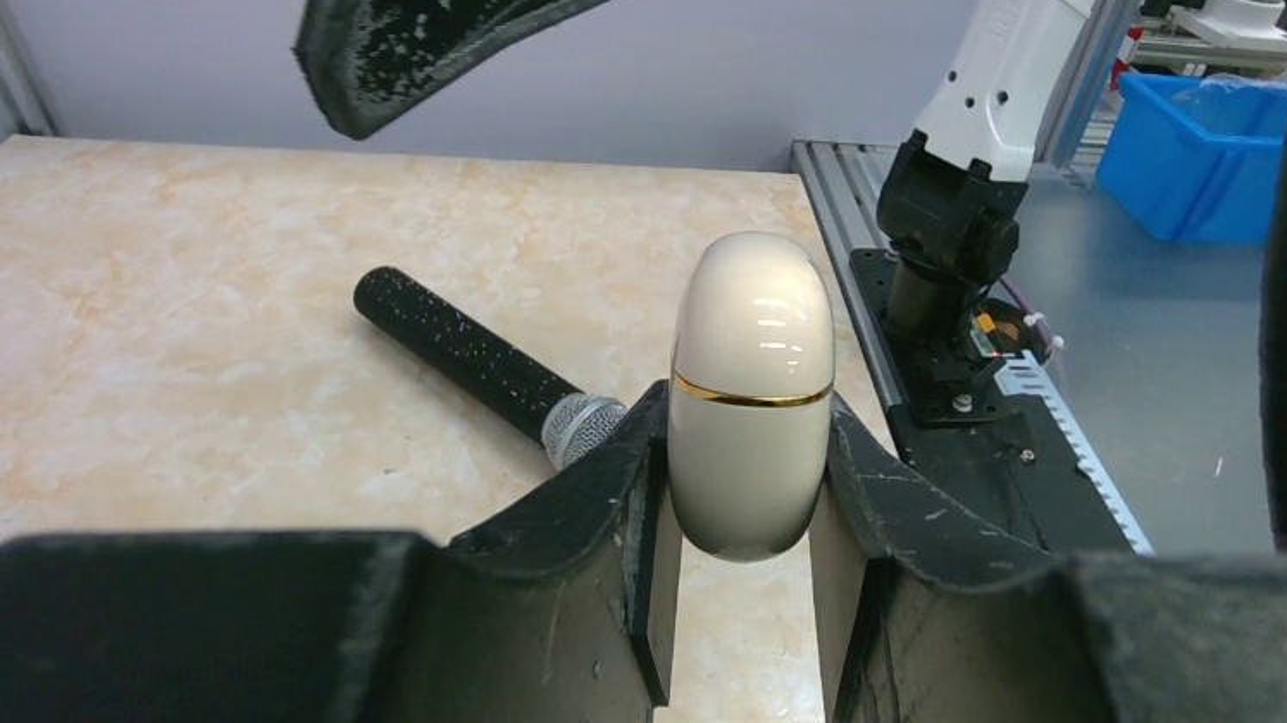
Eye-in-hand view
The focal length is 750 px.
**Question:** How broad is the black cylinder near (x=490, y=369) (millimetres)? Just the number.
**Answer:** 36

